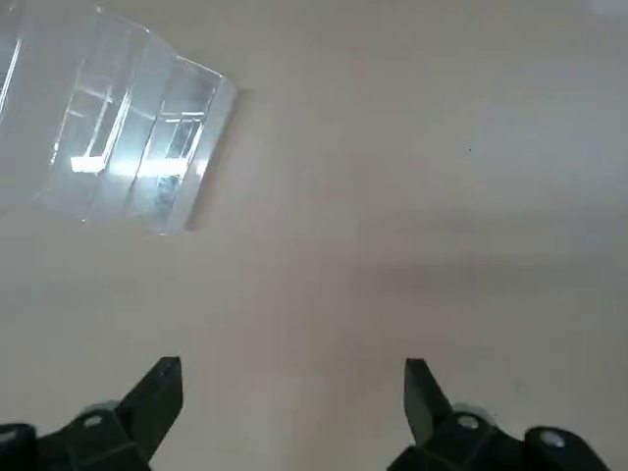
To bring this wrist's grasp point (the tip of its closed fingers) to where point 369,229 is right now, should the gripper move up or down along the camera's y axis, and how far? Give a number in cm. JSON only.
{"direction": "up", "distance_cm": 6.9}

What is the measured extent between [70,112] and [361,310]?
54.2 cm

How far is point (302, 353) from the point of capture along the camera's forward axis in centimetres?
62.5

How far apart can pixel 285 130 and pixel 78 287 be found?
42.2 centimetres

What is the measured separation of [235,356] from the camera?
0.628 metres

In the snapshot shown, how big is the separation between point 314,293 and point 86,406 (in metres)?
0.439

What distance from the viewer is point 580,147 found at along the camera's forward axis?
570mm

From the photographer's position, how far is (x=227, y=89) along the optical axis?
56.9cm

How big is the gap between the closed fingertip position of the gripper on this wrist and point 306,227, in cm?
44.7

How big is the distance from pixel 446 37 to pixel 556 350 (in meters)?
0.520

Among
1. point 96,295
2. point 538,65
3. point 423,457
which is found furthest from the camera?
point 96,295

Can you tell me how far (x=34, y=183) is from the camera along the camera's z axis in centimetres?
58.9

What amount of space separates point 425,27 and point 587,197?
356 millimetres

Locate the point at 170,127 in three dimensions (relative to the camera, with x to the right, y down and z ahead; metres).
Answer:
(-0.220, -0.173, 0.574)

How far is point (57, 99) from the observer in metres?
0.568

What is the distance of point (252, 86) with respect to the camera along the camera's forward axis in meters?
0.570

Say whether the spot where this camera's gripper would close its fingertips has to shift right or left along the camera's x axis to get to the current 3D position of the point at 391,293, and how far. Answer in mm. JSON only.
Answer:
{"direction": "right", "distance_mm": 128}

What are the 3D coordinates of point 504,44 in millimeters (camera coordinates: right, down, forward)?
(278, -289, 554)

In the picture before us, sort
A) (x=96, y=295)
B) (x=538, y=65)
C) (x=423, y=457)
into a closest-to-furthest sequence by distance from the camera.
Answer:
1. (x=423, y=457)
2. (x=538, y=65)
3. (x=96, y=295)

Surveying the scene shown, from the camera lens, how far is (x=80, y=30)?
1.815ft

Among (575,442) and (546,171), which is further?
(546,171)

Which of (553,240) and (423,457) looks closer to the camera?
(423,457)

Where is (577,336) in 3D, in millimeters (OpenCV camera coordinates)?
(422, 153, 608)

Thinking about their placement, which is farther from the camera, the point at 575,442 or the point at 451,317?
the point at 451,317

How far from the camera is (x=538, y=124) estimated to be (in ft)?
1.862

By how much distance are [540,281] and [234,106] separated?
54.9 centimetres

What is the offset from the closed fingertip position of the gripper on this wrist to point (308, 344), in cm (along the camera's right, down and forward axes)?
(-0.3, 11.9, 46.6)
